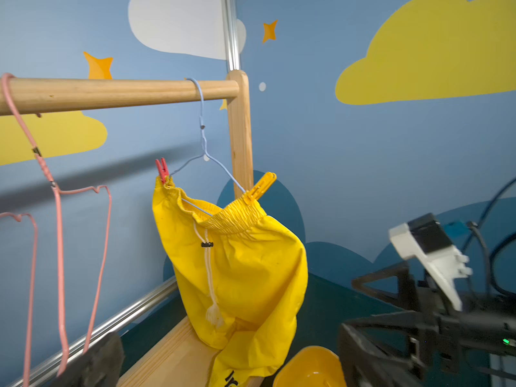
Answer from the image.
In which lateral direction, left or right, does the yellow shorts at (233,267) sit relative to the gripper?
Right!
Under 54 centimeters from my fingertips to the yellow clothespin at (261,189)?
yes
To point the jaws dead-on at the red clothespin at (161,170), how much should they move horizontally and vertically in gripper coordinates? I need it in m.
The in-plane displacement from the gripper axis to the red clothespin at (161,170) amounts to 0.141 meters to the left and 0.049 meters down.
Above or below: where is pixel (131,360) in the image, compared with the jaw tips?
In the image, pixel (131,360) is below the jaw tips.
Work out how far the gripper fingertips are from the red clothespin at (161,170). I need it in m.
About 0.412 meters.
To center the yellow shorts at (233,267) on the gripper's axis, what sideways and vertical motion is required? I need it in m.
The sideways and vertical offset from the gripper's axis to the yellow shorts at (233,267) is 0.010 meters to the right and 0.170 meters down.
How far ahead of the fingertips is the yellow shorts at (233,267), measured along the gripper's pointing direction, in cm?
It's 23.7 centimeters.
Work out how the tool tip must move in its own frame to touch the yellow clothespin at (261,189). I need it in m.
Go 0.049 meters to the right, 0.030 meters down and 0.234 meters forward.
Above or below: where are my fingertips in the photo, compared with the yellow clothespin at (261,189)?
The fingertips appear below the yellow clothespin at (261,189) in the photo.
